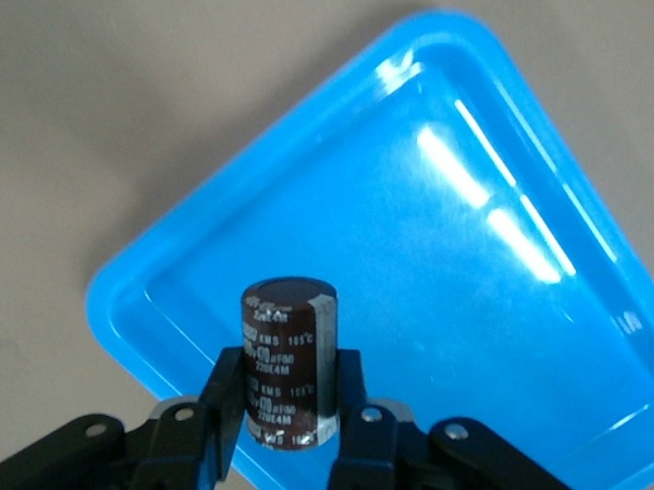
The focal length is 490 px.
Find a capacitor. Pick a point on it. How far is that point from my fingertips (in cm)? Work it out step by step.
Where the fingertips would meet: pixel (289, 394), depth ≈ 16.4 cm
Capacitor: pixel (289, 311), depth ≈ 14.2 cm
Forward = object depth − fingertip depth = 14.2 − 16.4 = -2.2 cm
Right of the fingertips ≈ 0.1 cm
Down from the fingertips ≈ -3.2 cm
Total distance = √(forward² + right² + down²) = √((-2.2)² + 0.1² + (-3.2)²) = 3.9 cm
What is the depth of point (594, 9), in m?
0.257
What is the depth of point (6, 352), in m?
0.301
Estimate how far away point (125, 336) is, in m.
0.271
